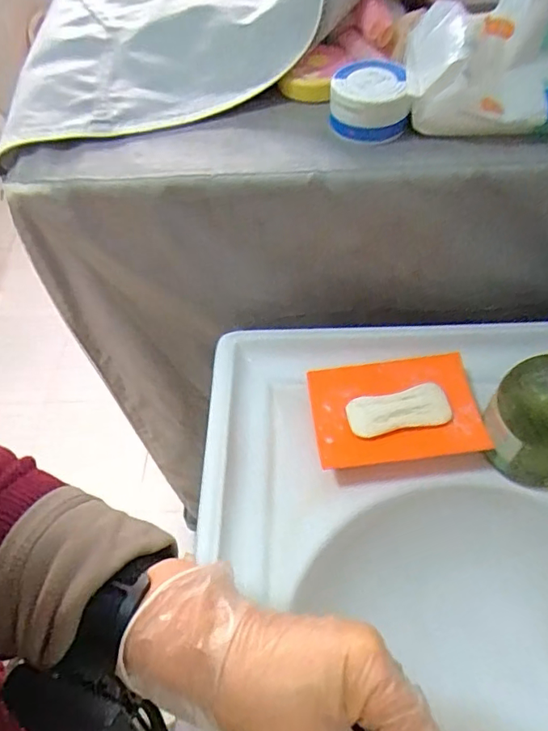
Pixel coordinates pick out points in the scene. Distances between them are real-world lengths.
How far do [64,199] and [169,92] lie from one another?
6.12 inches

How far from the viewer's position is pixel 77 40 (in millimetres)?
543

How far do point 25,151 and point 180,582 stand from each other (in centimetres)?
39.6

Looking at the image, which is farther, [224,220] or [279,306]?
[279,306]

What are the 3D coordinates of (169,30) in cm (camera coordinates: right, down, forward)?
(-10.7, -34.2, 54.3)

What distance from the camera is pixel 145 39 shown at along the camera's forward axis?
0.536m

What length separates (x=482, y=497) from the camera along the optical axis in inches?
17.73

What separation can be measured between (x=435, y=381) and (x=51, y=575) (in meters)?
0.347

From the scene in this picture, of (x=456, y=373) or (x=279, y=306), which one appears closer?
(x=456, y=373)

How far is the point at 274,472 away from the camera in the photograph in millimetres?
476

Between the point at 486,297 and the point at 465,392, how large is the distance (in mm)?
119

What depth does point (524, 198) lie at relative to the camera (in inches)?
17.47

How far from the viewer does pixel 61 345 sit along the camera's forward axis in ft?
4.930

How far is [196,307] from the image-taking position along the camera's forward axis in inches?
22.89

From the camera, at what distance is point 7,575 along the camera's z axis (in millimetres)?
254

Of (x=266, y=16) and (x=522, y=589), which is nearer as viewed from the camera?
(x=522, y=589)

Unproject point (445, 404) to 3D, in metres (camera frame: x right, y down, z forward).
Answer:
(0.147, 0.034, 0.454)

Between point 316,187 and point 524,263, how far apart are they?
21.4 cm

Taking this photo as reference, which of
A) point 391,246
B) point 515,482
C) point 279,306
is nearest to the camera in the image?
point 515,482

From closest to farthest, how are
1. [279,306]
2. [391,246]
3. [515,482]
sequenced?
1. [515,482]
2. [391,246]
3. [279,306]

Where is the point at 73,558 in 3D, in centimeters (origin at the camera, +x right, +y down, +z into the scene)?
(-9.6, 9.3, 25.6)

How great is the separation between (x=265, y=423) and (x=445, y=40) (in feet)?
1.179

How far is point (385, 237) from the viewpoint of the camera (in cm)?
48.4
